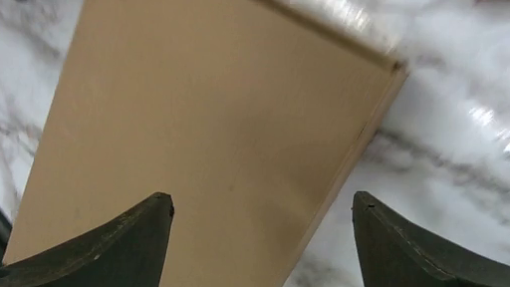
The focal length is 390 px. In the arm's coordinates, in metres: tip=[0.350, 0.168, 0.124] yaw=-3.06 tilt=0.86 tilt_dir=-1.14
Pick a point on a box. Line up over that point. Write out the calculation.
Box: pixel (204, 93)
Spot straight below the gripper: (299, 182)
Gap right in the picture ≈ -0.052 m
Gap up in the picture ≈ 0.044 m
Picture right, in the arm's axes = (cos(yaw), sin(yaw)) = (cos(-3.06), sin(-3.06)) = (-0.997, -0.082)
Picture up, in the arm's axes = (-sin(yaw), cos(yaw)) = (0.082, -0.997)
Move = gap right * picture right + gap up * picture up = -0.052 * (-0.997, -0.082) + 0.044 * (0.082, -0.997) = (0.055, -0.040) m
Goal = tip + move = (0.350, 0.168) + (0.055, -0.040) = (0.405, 0.128) m
Length of the move = sqrt(0.055^2 + (-0.040)^2) = 0.068 m
Lined up to begin with (within 0.02 m)? 0.068 >= 0.02, so no
